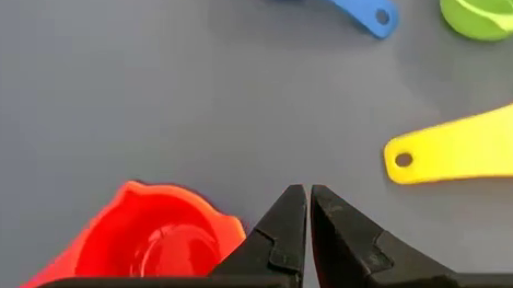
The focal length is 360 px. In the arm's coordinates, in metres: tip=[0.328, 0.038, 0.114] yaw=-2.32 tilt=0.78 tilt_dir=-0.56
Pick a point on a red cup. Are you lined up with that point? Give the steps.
Red cup: pixel (151, 244)
Spot straight below the gripper: (333, 252)
Error right in the image ≈ -0.096 m
Error up in the image ≈ 0.001 m
Image right, in the arm's axes = (cos(yaw), sin(yaw)) = (cos(-2.32), sin(-2.32)) = (-0.681, -0.732)
Image up, in the arm's axes = (-sin(yaw), cos(yaw)) = (0.732, -0.681)
Move = error right × image right + error up × image up = -0.096 × (-0.681, -0.732) + 0.001 × (0.732, -0.681) = (0.066, 0.070) m
Goal = tip + move = (0.328, 0.038) + (0.066, 0.070) = (0.394, 0.108) m
Distance to move = √(0.066² + 0.070²) = 0.096 m
Lined up (within 0.02 m)? 0.096 ≥ 0.02, so no
